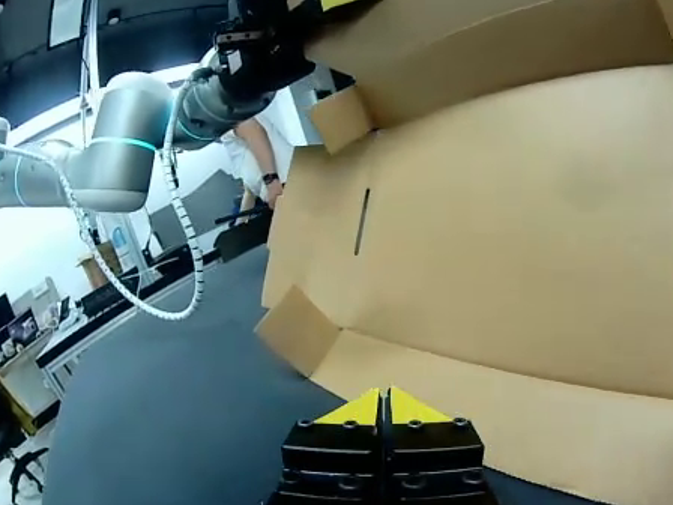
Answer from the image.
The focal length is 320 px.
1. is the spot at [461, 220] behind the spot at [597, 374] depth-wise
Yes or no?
yes
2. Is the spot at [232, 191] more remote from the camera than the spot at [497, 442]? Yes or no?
yes
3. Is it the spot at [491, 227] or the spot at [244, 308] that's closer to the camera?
spot at [491, 227]
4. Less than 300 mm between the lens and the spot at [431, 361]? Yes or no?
yes
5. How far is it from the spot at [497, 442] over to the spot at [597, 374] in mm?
45
